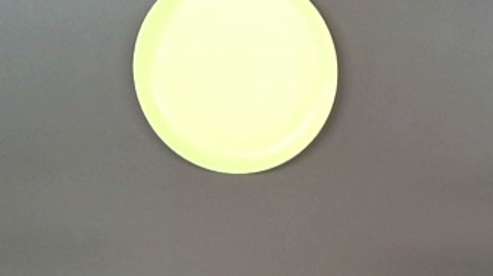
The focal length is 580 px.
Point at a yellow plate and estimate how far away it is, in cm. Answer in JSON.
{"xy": [236, 57], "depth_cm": 53.0}
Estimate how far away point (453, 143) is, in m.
0.553
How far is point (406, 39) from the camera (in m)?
0.528
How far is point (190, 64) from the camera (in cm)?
53.1
